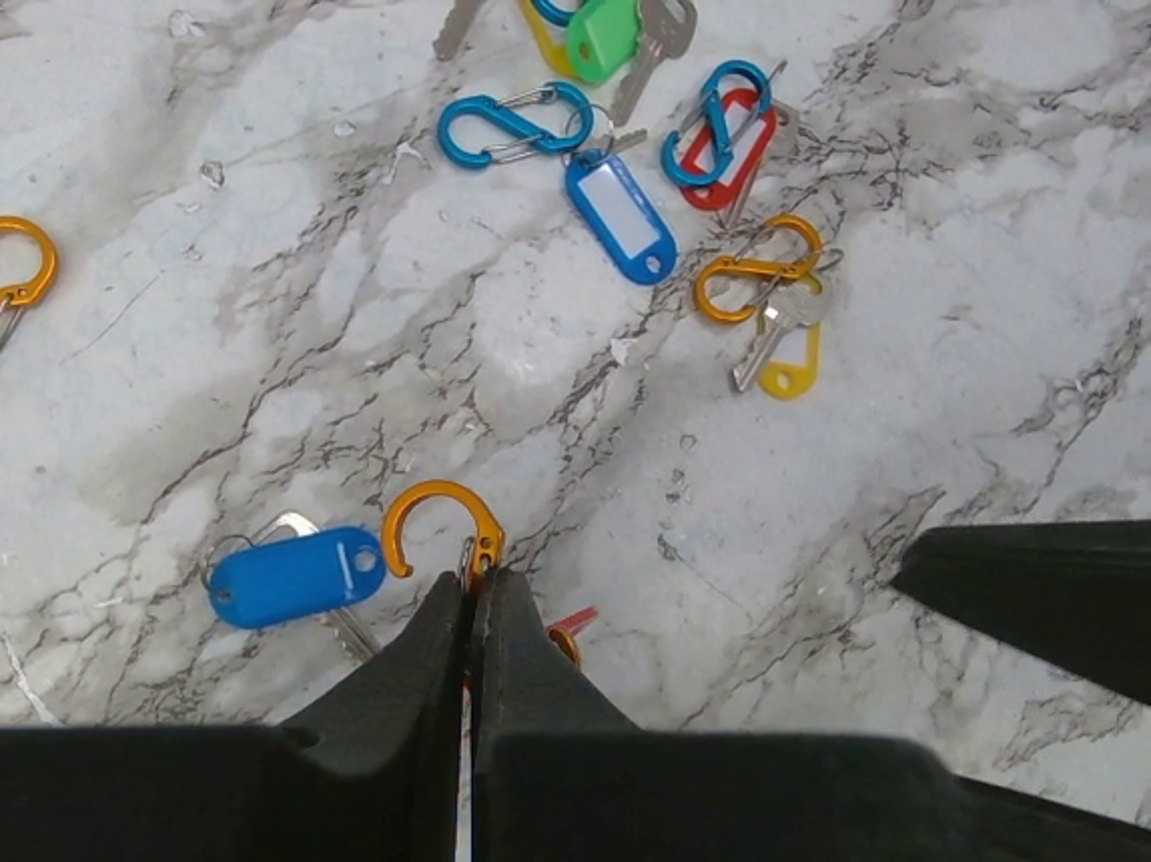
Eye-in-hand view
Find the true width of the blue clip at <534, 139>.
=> Around 2.0 cm
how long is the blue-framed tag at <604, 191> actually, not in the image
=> Around 4.9 cm
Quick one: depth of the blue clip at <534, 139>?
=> Around 24.6 cm
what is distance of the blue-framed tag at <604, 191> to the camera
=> Around 25.5 cm
